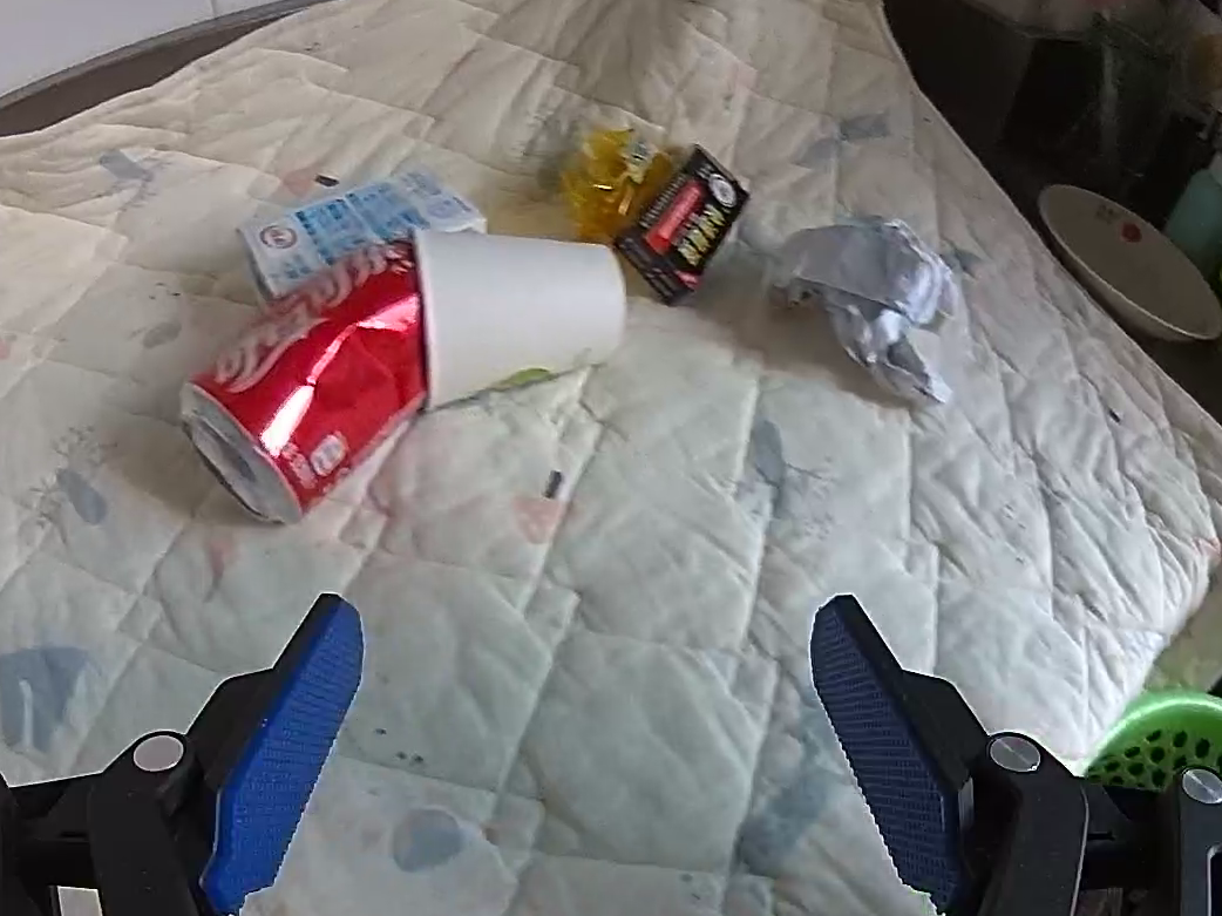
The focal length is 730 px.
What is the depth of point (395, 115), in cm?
40.7
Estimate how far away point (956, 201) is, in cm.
43.7
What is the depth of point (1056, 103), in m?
0.57
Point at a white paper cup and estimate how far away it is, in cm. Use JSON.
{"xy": [513, 306], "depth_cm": 27.6}
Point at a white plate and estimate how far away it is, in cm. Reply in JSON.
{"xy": [1112, 249], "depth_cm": 47.6}
